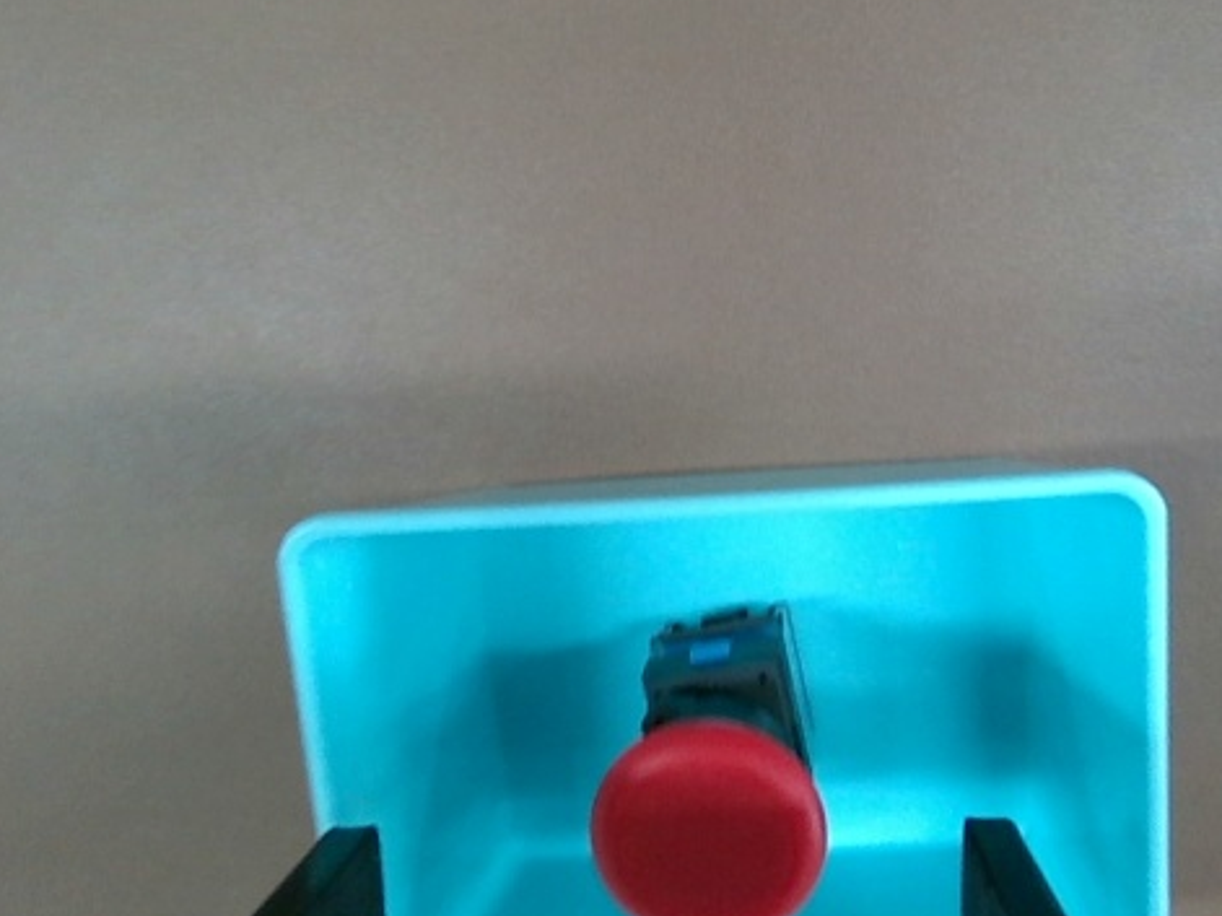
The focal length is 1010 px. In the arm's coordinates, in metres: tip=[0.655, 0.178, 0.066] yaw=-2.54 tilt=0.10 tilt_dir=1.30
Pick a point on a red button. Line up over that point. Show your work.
Red button: at (712, 834)
Spot straight below the gripper: (676, 848)
Gap right in the image ≈ 0.007 m
Gap up in the image ≈ 0.005 m
Image right, in the arm's axes = (cos(yaw), sin(yaw)) = (cos(-2.54), sin(-2.54)) = (-0.824, -0.566)
Image up, in the arm's axes = (-sin(yaw), cos(yaw)) = (0.566, -0.824)
Move = gap right · image right + gap up · image up = 0.007 · (-0.824, -0.566) + 0.005 · (0.566, -0.824) = (-0.003, -0.008) m
Target = tip + move = (0.655, 0.178) + (-0.003, -0.008) = (0.652, 0.170) m
Distance to move = √((-0.003)² + (-0.008)²) = 0.009 m
Lined up before moving (within 0.02 m)? 0.009 < 0.02, so yes
